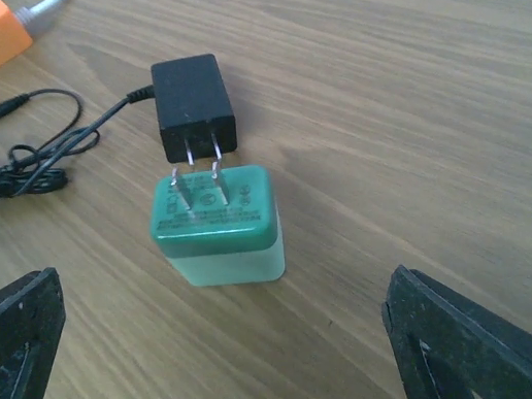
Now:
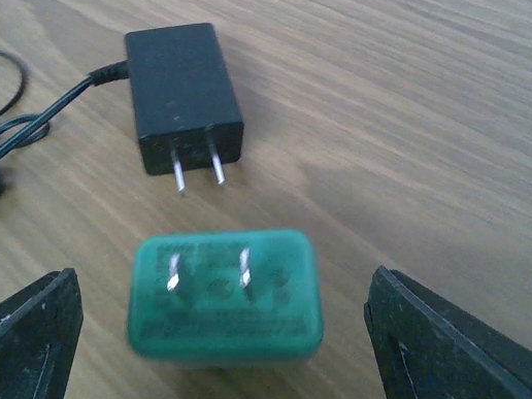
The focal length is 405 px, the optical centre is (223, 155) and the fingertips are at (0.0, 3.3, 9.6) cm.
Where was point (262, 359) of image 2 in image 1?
[233, 239]
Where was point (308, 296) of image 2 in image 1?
[262, 198]
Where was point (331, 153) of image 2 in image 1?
[305, 139]
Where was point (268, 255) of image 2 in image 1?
[237, 178]
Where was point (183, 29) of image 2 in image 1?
[192, 59]
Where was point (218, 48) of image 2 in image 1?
[217, 69]
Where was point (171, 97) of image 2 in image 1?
[183, 103]
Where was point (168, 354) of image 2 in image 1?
[174, 239]
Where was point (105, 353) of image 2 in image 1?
[139, 283]
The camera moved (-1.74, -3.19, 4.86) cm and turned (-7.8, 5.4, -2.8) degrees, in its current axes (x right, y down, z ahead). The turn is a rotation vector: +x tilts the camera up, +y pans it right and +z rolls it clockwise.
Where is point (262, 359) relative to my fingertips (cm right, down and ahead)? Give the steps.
Same point in image 1: (233, 239)
Lens distortion: small
Without the rotation = (233, 239) rotated by (7.8, -5.4, 2.8) degrees = (192, 182)
Shift in y = 182 − 359 = -177 px
Pixels from centre = 182 − 155 = 27 px
Depth = (focal length × move down − pixels from centre × move ahead) / shift = (405 × (-3.19) − 27 × 4.86) / (-177) = (-1291.95 − 131.22) / (-177) = -1423.17 / (-177) = 8.0 cm
Right of the camera = (x − centre x) × depth / focal length = (262 − 223) × 8.0 / 405 = 0.8 cm
Down from the camera = (y − centre y) × depth / focal length = (359 − 155) × 8.0 / 405 = 4.0 cm
Offset = (right, down, depth) − fingertips = (0.8, 4.0, 8.0) − (0.0, 3.3, 9.6) = (0.8, 0.7, -1.6) cm
Would the fingertips close on that exact spot? yes
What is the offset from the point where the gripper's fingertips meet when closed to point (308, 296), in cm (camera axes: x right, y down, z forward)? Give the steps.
Same point in image 1: (262, 198)
Lens distortion: small
Without the rotation = (262, 198) rotated by (7.8, -5.4, 2.8) degrees = (223, 144)
Shift in y = 144 − 296 = -152 px
Pixels from centre = 144 − 155 = -11 px
Depth = (focal length × move down − pixels from centre × move ahead) / shift = (405 × (-3.19) − (-11) × 4.86) / (-152) = (-1291.95 − (-53.46)) / (-152) = -1238.49 / (-152) = 8.1 cm
Right of the camera = (x − centre x) × depth / focal length = (308 − 223) × 8.1 / 405 = 1.7 cm
Down from the camera = (y − centre y) × depth / focal length = (296 − 155) × 8.1 / 405 = 2.8 cm
Offset = (right, down, depth) − fingertips = (1.7, 2.8, 8.1) − (0.0, 3.3, 9.6) = (1.7, -0.5, -1.5) cm
Would the fingertips close on that exact spot? yes
